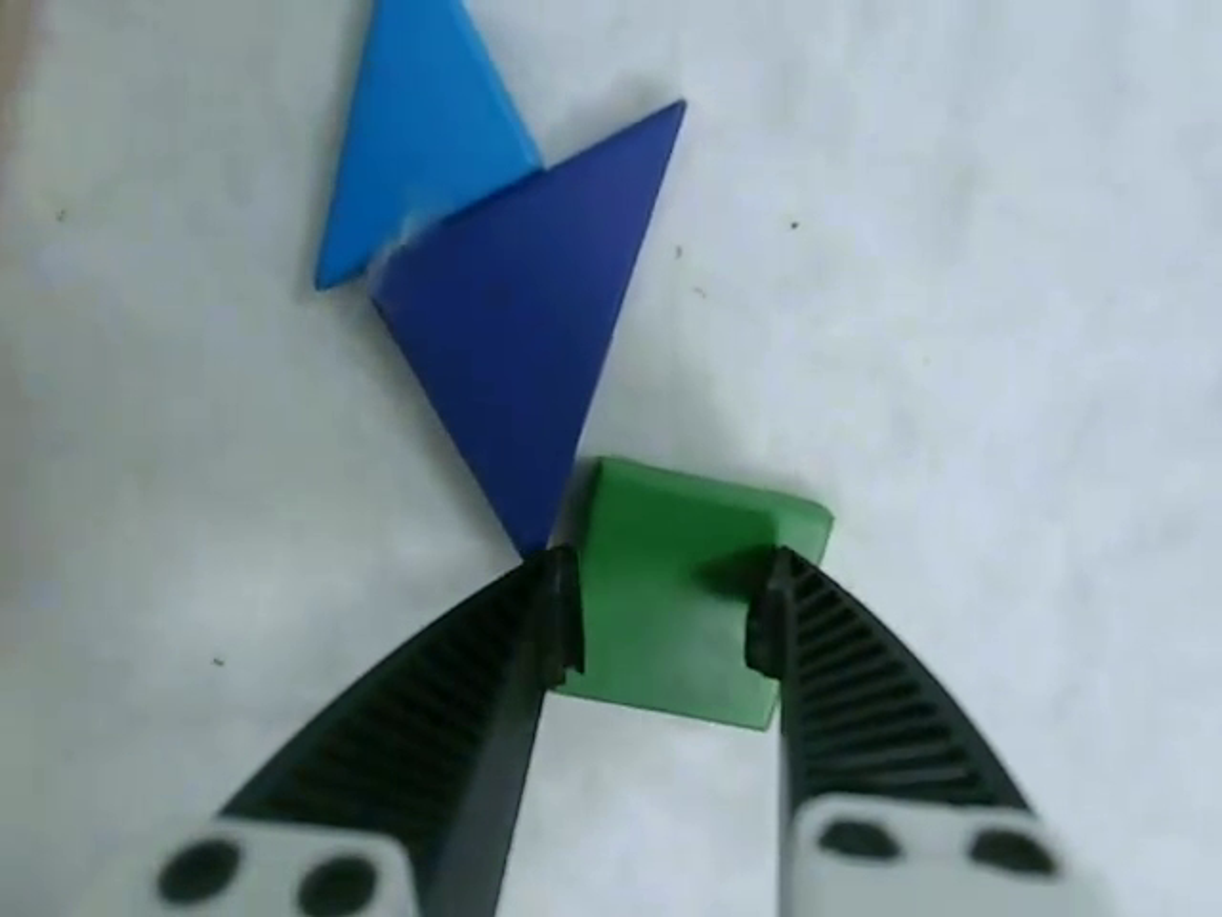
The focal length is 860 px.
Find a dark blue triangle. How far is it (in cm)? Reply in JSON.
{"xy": [518, 308], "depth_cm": 11.4}
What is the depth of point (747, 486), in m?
0.127
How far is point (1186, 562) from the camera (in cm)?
12.9
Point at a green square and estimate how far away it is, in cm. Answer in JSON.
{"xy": [669, 640], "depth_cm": 12.7}
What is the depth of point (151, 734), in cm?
13.8
